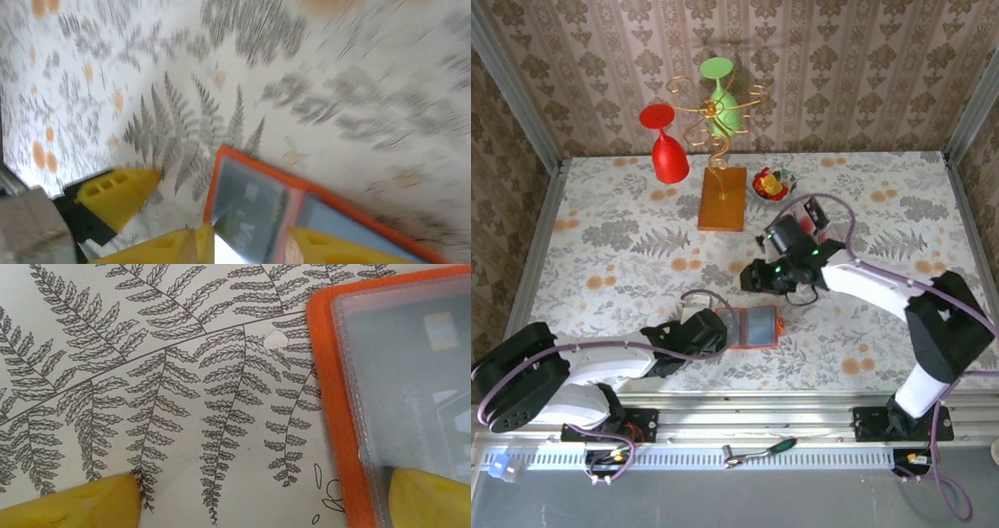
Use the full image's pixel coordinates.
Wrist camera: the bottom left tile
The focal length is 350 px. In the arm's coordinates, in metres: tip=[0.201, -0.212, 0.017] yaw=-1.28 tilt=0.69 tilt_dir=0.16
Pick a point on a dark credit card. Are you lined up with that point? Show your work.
Dark credit card: at (470, 406)
Going straight down, the gripper lands at: (262, 486)
Error right in the image ≈ 0.059 m
Error up in the image ≈ 0.021 m
Image right, in the arm's axes = (cos(yaw), sin(yaw)) = (cos(-1.28), sin(-1.28)) = (0.287, -0.958)
Image up, in the arm's axes = (-sin(yaw), cos(yaw)) = (0.958, 0.287)
Move = error right × image right + error up × image up = 0.059 × (0.287, -0.958) + 0.021 × (0.958, 0.287) = (0.037, -0.050) m
Target = tip + move = (0.201, -0.212) + (0.037, -0.050) = (0.238, -0.262) m
Length of the move = √(0.037² + (-0.050)²) = 0.062 m
Lined up (within 0.02 m)? 0.062 ≥ 0.02, so no
